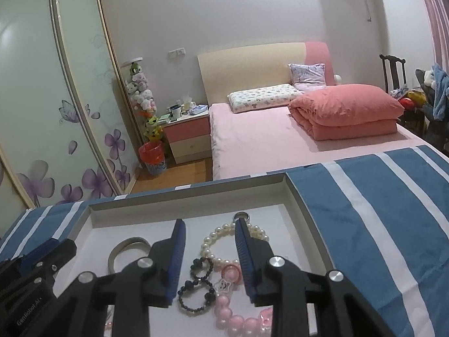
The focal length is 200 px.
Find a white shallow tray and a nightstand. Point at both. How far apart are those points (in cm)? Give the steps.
White shallow tray: pixel (271, 199), depth ≈ 26.0 cm
Nightstand: pixel (187, 134), depth ≈ 187.7 cm
Gap across the image ≈ 51.5 cm
Depth gap = 187.7 - 26.0 = 161.7 cm
Straight-line distance = √(gap across the image² + depth gap²) = √(51.5² + 161.7²) = 169.7 cm
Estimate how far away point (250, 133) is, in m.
1.222
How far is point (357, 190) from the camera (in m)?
0.232
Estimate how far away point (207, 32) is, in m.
1.649
